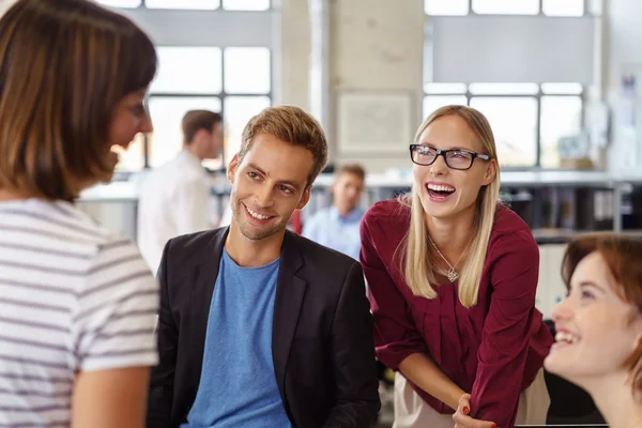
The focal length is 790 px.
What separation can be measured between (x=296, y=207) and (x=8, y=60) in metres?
0.97

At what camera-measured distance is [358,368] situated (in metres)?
1.74

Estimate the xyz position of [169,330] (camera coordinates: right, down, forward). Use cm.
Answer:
(-34, 26, 177)

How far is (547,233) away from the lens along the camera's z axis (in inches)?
235

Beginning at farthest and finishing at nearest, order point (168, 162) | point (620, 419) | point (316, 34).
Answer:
point (316, 34) → point (168, 162) → point (620, 419)

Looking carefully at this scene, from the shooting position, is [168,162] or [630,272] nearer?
[630,272]

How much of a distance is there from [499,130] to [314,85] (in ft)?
8.74

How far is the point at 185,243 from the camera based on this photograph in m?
1.84

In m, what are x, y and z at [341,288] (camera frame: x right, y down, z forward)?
(0.05, 0.16, 1.75)

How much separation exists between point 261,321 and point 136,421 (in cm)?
82

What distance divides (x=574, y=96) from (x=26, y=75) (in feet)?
34.3

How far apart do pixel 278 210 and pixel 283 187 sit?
53 millimetres

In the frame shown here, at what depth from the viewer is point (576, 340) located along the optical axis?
1.26 metres

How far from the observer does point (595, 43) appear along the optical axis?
1042cm

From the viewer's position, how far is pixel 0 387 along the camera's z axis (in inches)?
34.7

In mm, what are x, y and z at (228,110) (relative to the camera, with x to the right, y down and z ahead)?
(-1166, -1300, 9953)

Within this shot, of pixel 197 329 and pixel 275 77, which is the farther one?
pixel 275 77

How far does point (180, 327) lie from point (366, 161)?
7.99m

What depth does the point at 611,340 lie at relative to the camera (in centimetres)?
124

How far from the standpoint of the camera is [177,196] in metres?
3.94

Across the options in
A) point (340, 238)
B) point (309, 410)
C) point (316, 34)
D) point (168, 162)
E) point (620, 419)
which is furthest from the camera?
point (316, 34)

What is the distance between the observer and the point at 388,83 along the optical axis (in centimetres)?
961

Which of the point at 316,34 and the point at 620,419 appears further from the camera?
the point at 316,34
